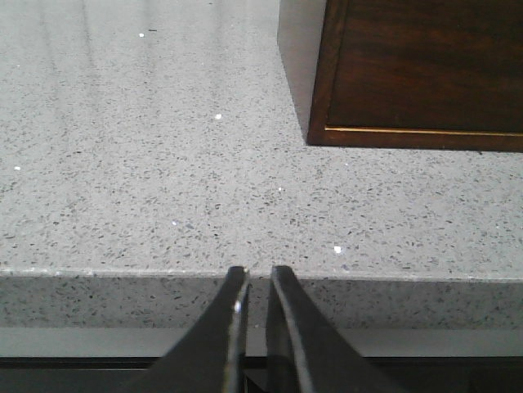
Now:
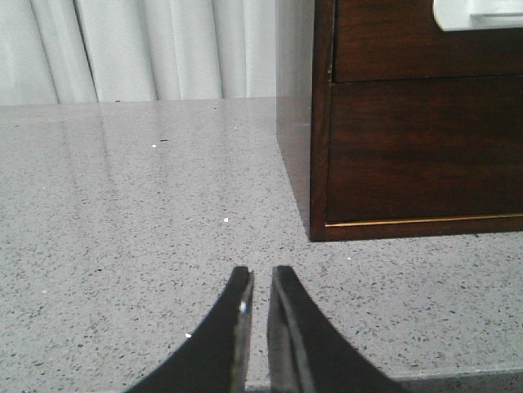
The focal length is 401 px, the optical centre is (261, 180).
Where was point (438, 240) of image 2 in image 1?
[440, 154]
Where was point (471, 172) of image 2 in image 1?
[489, 82]
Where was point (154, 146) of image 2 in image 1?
[141, 35]
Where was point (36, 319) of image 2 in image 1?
[8, 194]
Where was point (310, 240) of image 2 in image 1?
[306, 143]
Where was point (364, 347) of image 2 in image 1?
[356, 247]
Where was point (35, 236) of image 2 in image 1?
[8, 112]
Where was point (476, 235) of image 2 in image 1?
[480, 152]
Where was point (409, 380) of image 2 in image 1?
[399, 280]
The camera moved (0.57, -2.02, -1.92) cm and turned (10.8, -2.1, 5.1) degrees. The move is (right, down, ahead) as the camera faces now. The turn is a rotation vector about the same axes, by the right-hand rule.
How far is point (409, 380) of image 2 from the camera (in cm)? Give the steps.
In image 1: (399, 280)
Lens distortion: small
Without the rotation = (399, 280) rotated by (-10.8, 2.1, -5.1) degrees = (438, 352)
Parallax in x = 438 - 409 = 29 px
Pixels from centre = 438 - 261 = 177 px
Depth = (focal length * move right - pixels from centre * move ahead) / parallax = (401 * 0.57 - 177 * (-1.92)) / 29 = (228.57 - (-339.84)) / 29 = 568.41 / 29 = 19.6 cm
